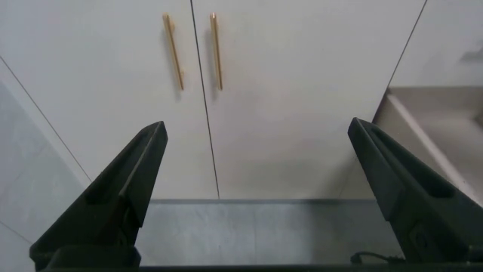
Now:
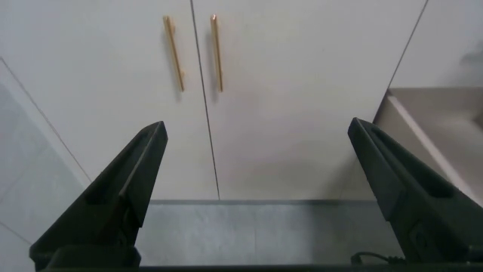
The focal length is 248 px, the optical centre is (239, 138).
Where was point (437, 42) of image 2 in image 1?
[437, 41]
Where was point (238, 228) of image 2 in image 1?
[238, 228]
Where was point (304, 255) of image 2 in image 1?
[304, 254]
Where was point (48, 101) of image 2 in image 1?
[47, 100]
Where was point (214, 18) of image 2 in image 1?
[214, 17]
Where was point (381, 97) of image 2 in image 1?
[381, 96]
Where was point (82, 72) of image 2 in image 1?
[81, 72]
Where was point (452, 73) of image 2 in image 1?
[452, 72]
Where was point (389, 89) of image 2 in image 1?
[388, 88]
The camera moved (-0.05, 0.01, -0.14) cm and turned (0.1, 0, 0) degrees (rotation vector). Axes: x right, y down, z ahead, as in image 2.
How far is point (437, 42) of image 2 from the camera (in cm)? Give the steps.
Match in image 1: (437, 41)
Lens distortion: small
Without the rotation = (437, 41) rotated by (-0.1, 0, 0) degrees = (437, 41)
Parallax in y = 41 - 42 = -1 px, too small to triangulate
Depth ≈ 46.2 cm
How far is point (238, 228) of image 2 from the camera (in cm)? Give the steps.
Match in image 1: (238, 228)
Lens distortion: small
Without the rotation = (238, 228) rotated by (-0.1, 0, 0) degrees = (238, 228)
Parallax in x = 238 - 238 = 0 px, too small to triangulate
Depth ≈ 84.1 cm
